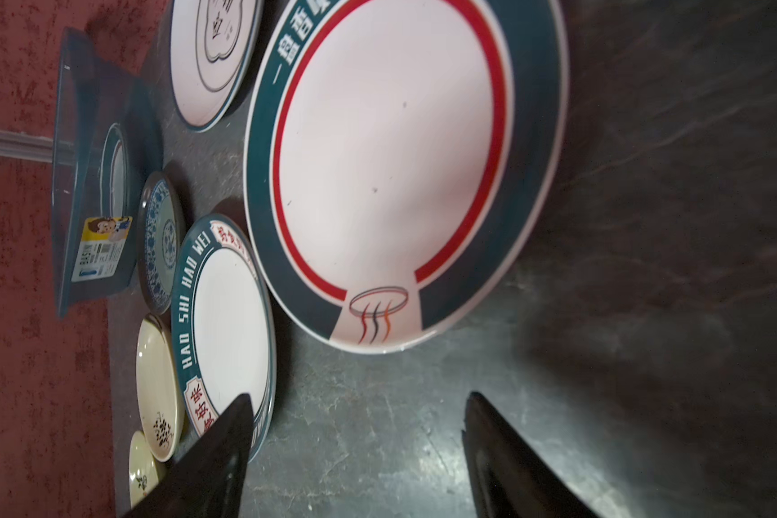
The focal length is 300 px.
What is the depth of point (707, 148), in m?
0.079
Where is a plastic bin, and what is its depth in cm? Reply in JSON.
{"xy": [105, 131], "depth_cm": 32.5}
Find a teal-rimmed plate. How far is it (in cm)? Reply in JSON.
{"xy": [222, 312], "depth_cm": 26.0}
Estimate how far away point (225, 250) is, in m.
0.251
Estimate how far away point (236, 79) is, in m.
0.215
